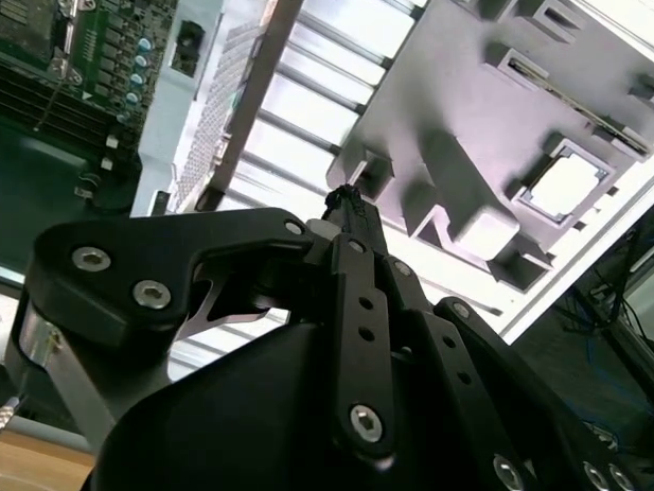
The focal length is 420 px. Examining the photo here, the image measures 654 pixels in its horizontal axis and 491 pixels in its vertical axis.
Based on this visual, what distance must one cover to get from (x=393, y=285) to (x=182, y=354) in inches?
17.08

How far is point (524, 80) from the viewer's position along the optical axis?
0.967 ft

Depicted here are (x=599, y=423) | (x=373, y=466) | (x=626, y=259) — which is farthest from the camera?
(x=599, y=423)

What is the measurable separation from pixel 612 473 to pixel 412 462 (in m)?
0.044

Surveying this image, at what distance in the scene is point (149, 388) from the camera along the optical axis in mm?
72

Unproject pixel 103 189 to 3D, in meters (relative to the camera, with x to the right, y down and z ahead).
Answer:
(-0.178, -0.045, 0.331)

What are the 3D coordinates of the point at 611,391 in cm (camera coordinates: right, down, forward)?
(117.1, 60.3, 172.6)

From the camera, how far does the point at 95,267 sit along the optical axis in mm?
74

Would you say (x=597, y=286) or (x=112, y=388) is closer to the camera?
(x=112, y=388)

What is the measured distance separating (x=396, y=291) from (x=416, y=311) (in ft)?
0.039

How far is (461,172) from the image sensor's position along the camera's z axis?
0.924ft

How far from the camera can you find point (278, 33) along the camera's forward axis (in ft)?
0.968

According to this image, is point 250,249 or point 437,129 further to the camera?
point 437,129

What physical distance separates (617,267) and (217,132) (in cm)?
141.2

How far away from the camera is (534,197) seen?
0.353 metres

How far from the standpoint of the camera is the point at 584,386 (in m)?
1.713

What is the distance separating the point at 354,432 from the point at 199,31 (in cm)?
15.6

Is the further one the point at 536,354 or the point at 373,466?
the point at 536,354

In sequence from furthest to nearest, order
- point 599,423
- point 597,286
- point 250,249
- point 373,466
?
1. point 599,423
2. point 597,286
3. point 250,249
4. point 373,466

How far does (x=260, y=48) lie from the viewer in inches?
11.76

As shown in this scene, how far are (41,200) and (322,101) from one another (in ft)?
0.722

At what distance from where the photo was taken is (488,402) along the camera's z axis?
82 millimetres

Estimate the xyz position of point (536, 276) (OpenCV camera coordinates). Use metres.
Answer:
(0.185, 0.027, 0.369)
